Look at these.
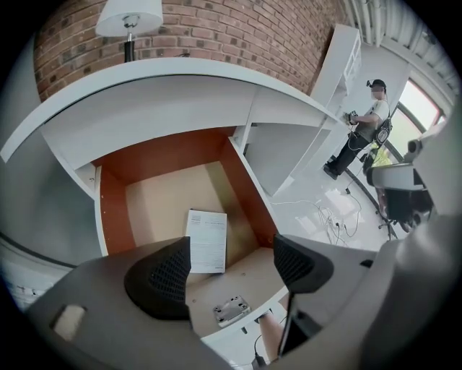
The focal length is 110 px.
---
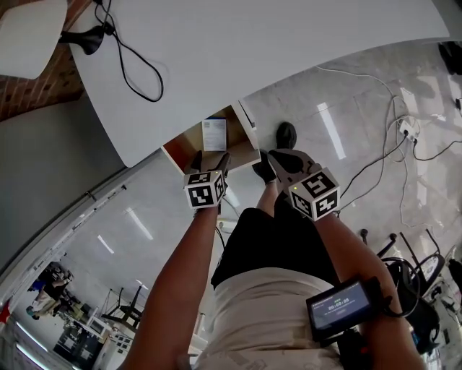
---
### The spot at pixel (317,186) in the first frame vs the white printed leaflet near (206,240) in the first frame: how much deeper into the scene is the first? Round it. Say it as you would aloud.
ninety-seven centimetres

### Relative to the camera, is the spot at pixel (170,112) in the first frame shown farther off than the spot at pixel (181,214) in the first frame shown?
nope

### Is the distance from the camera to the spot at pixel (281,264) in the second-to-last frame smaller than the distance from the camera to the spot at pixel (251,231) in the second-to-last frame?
yep

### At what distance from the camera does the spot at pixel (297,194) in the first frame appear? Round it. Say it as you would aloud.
one hundred two centimetres

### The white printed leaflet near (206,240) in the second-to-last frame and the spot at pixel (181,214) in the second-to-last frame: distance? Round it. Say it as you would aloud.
eight centimetres

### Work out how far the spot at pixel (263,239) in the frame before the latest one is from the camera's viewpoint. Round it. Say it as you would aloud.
twenty-four centimetres

